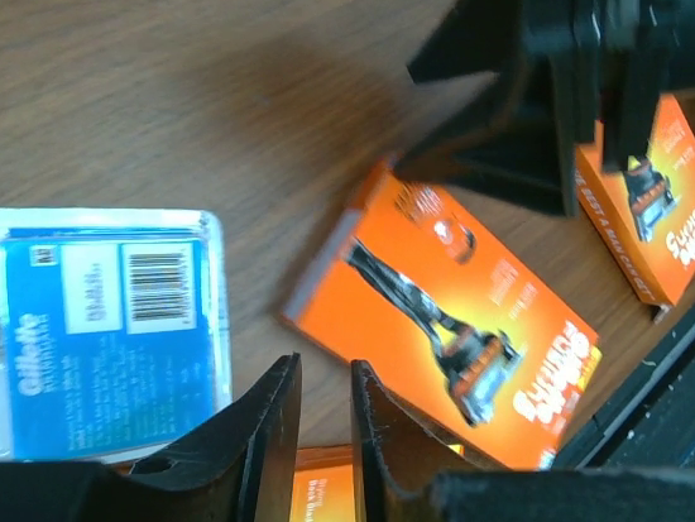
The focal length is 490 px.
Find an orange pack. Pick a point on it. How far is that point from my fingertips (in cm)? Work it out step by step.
Where the fingertips would meet: at (324, 367), depth ≈ 14.8 cm
Orange pack: at (412, 291), depth ≈ 24.2 cm
Forward = object depth - fingertip depth = 24.2 - 14.8 = 9.4 cm
Right of the fingertips ≈ 3.8 cm
Down from the fingertips ≈ -2.2 cm
Distance = sqrt(forward^2 + right^2 + down^2) = sqrt(9.4^2 + 3.8^2 + (-2.2)^2) = 10.4 cm
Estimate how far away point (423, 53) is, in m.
0.230
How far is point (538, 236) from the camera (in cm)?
31.3
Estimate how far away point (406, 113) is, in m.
0.263
